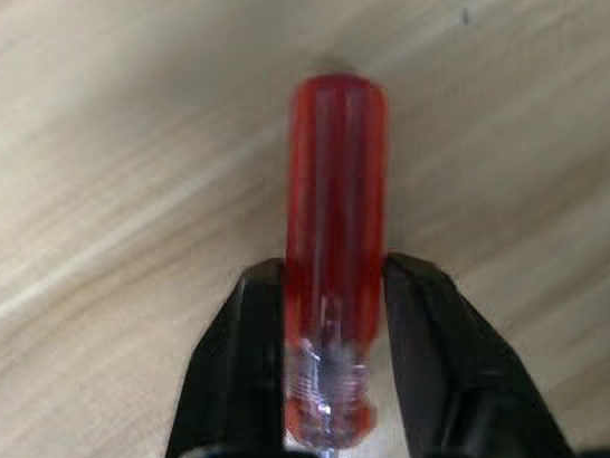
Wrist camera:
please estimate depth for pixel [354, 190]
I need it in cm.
approx. 9.4 cm
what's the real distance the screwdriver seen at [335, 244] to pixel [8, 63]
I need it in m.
approx. 0.091 m
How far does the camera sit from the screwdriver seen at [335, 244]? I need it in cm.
approx. 9.5 cm
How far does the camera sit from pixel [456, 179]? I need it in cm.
approx. 11.0 cm
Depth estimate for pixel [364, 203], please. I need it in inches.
approx. 3.7 in
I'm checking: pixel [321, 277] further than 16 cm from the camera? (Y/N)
N
